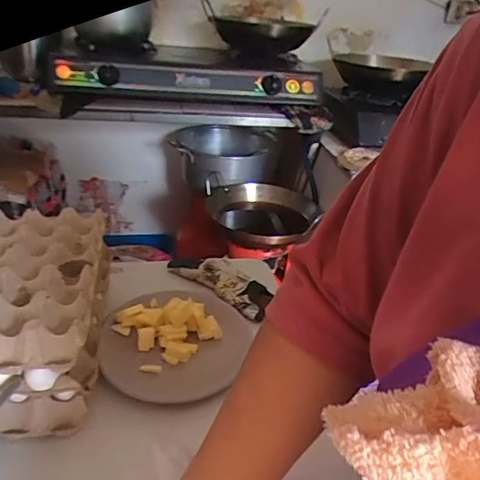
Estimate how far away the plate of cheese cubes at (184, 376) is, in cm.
62.5
